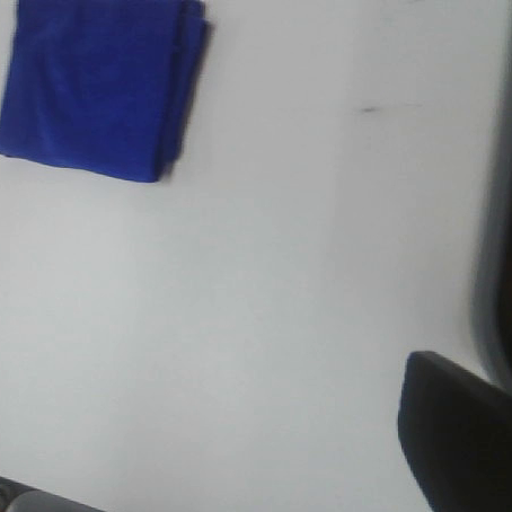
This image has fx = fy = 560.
Input: how much sideways and how much vertical for the gripper to target the blue cloth @ (103,70)
Output: Left by 5.8 cm, then up by 4.5 cm
Input: Checking: how far is the blue cloth @ (103,70) from my camera right now?
Output: Roughly 47.5 cm
